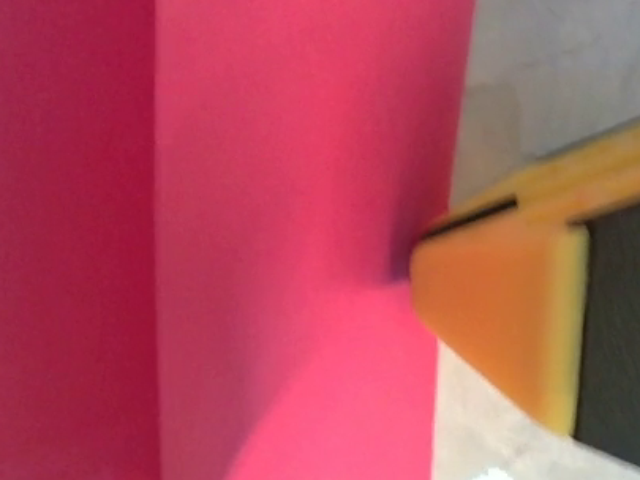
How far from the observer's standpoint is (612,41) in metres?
0.16

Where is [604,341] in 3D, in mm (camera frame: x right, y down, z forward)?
(42, 15, 93)

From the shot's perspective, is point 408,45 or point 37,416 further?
point 408,45

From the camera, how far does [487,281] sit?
0.10 meters

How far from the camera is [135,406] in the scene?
0.10 m

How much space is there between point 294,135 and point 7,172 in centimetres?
4.8

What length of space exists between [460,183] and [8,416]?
0.329ft

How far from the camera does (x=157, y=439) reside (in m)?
0.10

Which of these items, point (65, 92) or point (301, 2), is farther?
point (301, 2)

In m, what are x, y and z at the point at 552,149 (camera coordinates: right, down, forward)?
(0.057, -0.022, 0.156)

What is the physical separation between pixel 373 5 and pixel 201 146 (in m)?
0.04

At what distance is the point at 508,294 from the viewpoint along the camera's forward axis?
10.1 centimetres

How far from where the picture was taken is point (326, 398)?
0.12 metres

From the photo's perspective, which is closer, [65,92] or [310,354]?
[65,92]

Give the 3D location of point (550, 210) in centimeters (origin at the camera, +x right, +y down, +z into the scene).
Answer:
(3.8, -0.5, 10.5)

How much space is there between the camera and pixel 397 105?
12.5 cm

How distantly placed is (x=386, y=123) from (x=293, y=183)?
0.02 metres

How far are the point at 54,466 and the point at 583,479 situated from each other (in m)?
0.16

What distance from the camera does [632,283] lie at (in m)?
0.09

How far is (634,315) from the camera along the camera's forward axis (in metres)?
0.09

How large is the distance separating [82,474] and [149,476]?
0.45 inches
